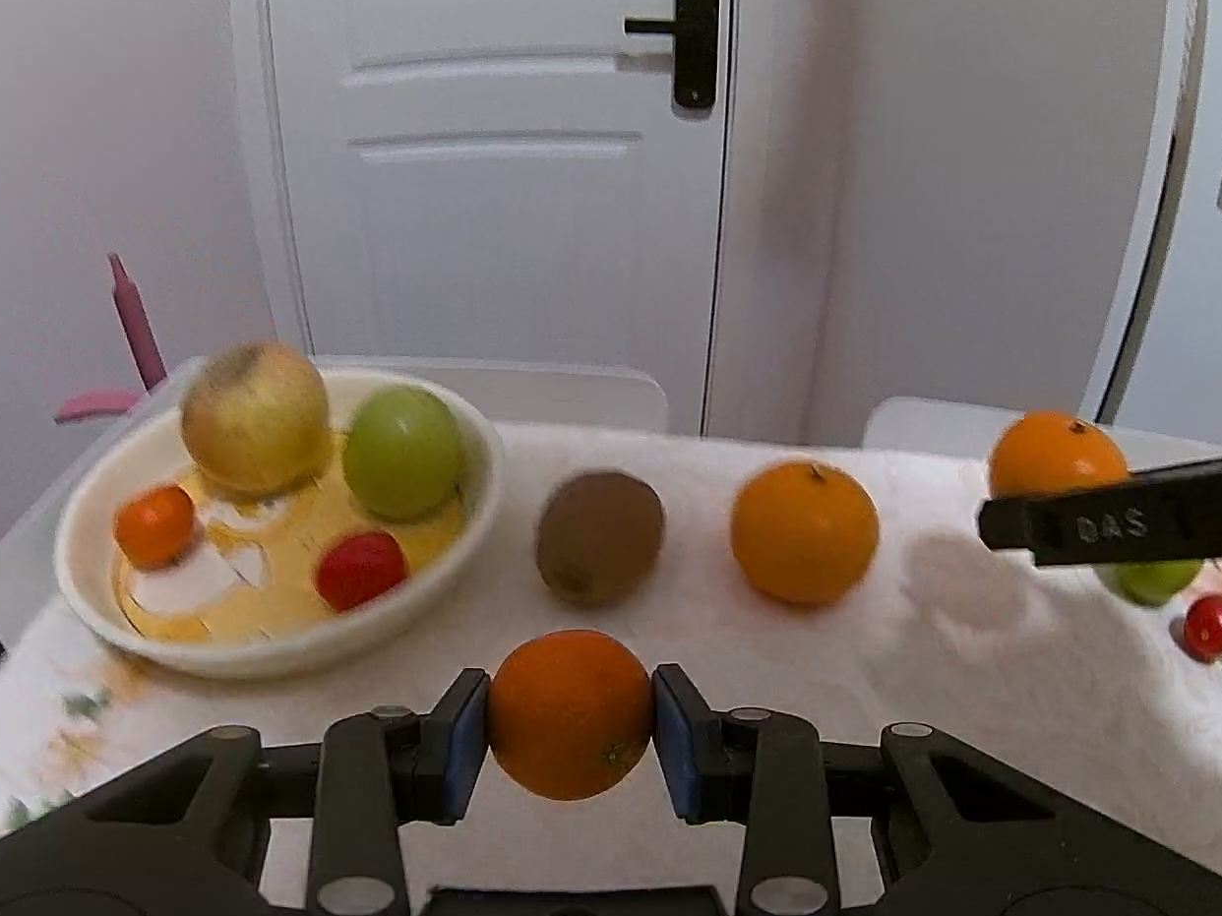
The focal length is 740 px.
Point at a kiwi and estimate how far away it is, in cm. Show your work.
Pixel: (602, 526)
Opposite edges: (540, 519), (657, 558)
Apparent size = √((657 - 540)² + (558 - 519)²) = 123 px
True size ≈ 4.8 cm
Depth = focal length × true size / apparent size = 740 × 4.8 / 123 = 28.9 cm
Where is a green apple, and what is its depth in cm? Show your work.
Pixel: (405, 447)
Opposite edges: (403, 387), (403, 519)
Apparent size = 519 - 387 = 132 px
True size ≈ 5.7 cm
Depth = focal length × true size / apparent size = 740 × 5.7 / 132 = 32.0 cm
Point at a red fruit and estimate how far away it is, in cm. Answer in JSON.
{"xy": [362, 567], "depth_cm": 26.3}
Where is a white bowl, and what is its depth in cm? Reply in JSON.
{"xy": [149, 456], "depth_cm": 32.7}
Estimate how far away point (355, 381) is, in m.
0.371
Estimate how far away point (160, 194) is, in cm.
91.0
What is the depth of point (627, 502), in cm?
29.0
